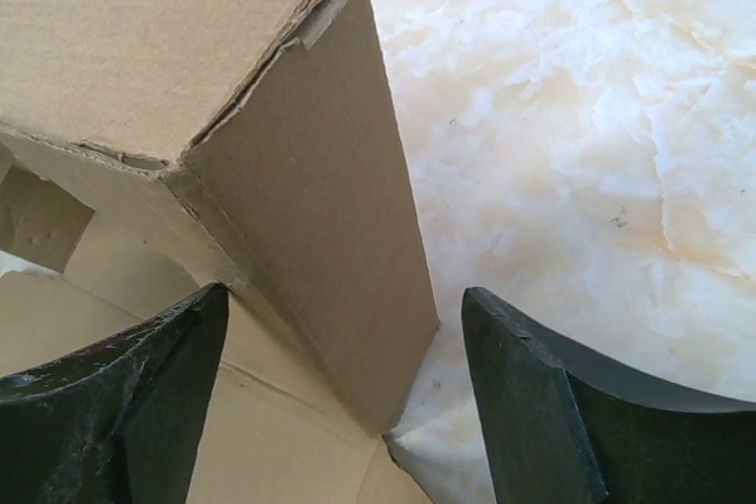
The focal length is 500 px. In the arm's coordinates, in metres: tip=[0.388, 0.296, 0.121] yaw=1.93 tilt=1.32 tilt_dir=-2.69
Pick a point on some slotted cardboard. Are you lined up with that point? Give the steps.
Slotted cardboard: pixel (198, 91)
Going straight down, the gripper lands at: (339, 302)
Gap right in the image ≈ 0.003 m
Gap up in the image ≈ 0.015 m
Image right, in the arm's axes = (cos(yaw), sin(yaw)) = (cos(1.93), sin(1.93)) = (-0.352, 0.936)
Image up, in the arm's axes = (-sin(yaw), cos(yaw)) = (-0.936, -0.352)
Move = gap right × image right + gap up × image up = 0.003 × (-0.352, 0.936) + 0.015 × (-0.936, -0.352) = (-0.015, -0.002) m
Target = tip + move = (0.388, 0.296) + (-0.015, -0.002) = (0.373, 0.294) m
Distance to move = √((-0.015)² + (-0.002)²) = 0.015 m
Lined up (within 0.02 m)? 0.015 < 0.02, so yes
